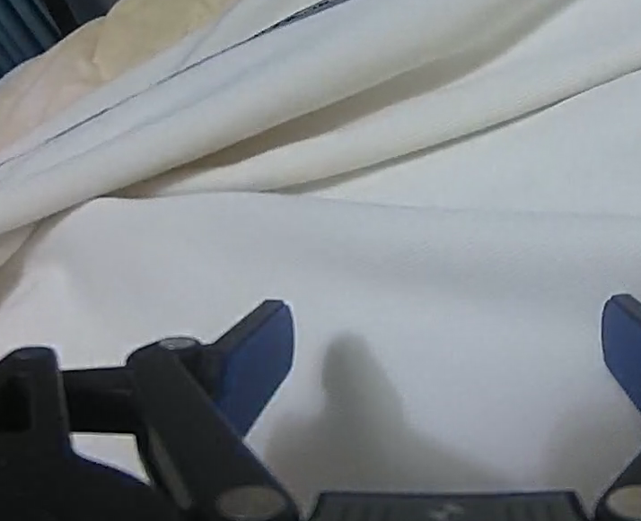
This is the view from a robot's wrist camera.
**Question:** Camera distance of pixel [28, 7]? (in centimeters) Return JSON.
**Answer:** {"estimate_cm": 160.9}

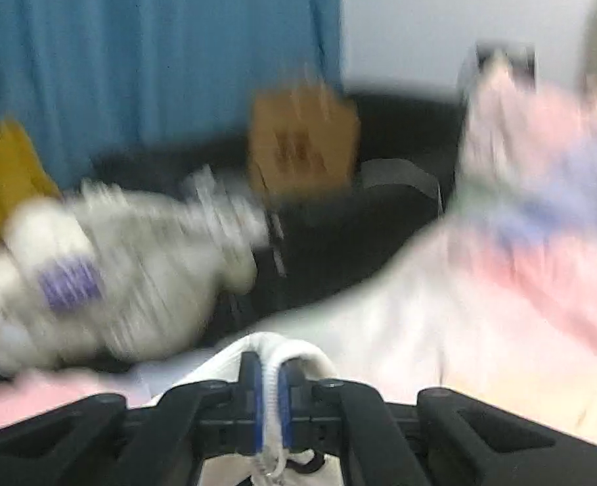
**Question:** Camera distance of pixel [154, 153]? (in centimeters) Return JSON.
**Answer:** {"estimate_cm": 125.3}

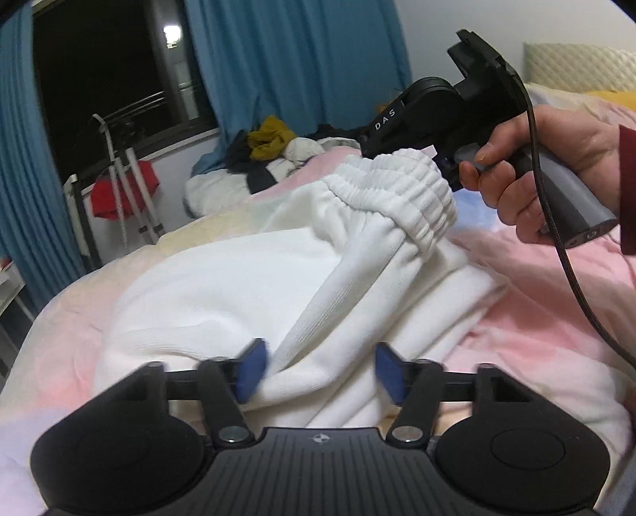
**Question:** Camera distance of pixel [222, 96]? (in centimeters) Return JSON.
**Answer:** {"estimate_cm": 142.7}

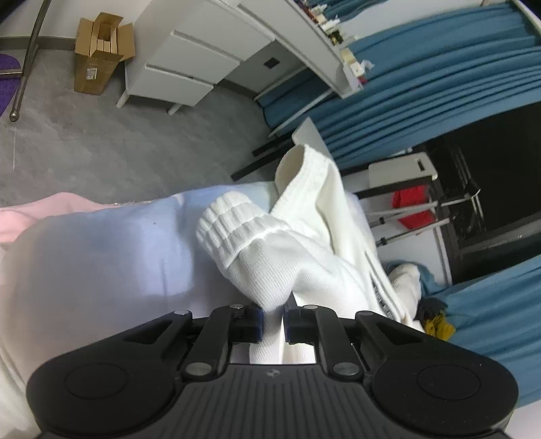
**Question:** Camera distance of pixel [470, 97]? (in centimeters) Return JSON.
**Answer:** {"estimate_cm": 117.1}

